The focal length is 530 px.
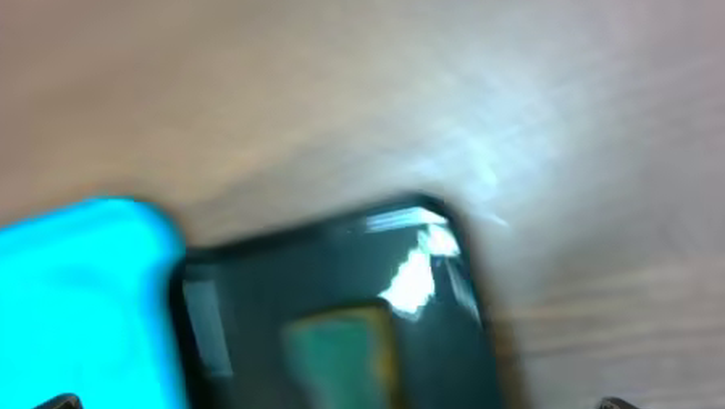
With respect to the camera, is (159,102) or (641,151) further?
(159,102)

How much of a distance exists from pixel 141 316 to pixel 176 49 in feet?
0.64

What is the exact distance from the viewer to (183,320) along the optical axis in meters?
0.35

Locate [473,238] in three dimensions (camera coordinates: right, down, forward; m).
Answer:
(0.065, 0.020, 0.312)

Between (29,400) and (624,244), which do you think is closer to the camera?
(624,244)

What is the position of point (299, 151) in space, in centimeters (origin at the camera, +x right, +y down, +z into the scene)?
(-4.2, -3.5, 34.6)

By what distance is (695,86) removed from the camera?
287mm

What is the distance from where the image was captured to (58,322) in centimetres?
38.6

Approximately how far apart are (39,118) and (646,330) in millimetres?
451

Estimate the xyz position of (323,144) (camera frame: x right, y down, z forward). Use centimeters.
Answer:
(-2.5, -3.8, 34.1)

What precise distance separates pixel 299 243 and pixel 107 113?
188mm

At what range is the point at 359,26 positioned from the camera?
1.117ft

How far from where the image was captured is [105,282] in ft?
1.24

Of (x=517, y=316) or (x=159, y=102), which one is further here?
(x=159, y=102)

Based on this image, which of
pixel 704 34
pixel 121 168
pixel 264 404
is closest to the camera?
pixel 704 34

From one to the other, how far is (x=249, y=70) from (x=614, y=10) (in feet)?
0.74

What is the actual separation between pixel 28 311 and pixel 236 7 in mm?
284

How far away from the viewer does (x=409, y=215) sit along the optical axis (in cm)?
31.9

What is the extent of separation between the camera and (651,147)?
29.0cm

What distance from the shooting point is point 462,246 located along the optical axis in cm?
31.0

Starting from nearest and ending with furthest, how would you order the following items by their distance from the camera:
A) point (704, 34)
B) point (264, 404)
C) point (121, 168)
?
point (704, 34), point (264, 404), point (121, 168)

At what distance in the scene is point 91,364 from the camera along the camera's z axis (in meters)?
0.38

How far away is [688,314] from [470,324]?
112mm
